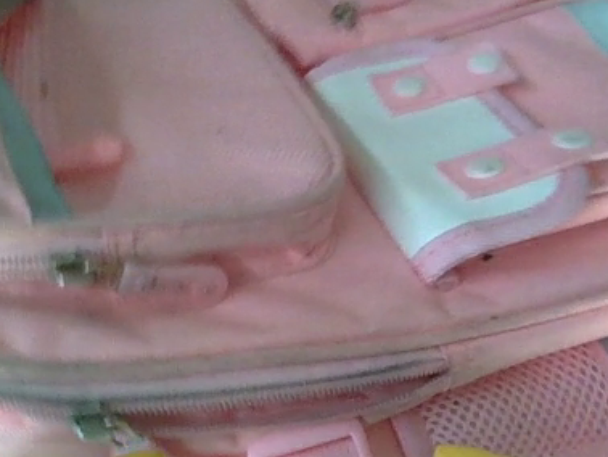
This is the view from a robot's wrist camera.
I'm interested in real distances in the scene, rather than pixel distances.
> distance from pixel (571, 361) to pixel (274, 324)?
around 0.095 meters
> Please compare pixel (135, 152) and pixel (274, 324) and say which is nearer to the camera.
pixel (274, 324)
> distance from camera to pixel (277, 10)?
around 0.297 meters
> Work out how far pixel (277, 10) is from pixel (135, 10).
around 0.064 meters
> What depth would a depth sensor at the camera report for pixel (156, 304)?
around 0.173 meters
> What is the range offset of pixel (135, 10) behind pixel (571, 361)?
around 0.089 meters
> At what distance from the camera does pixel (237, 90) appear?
around 0.243 meters
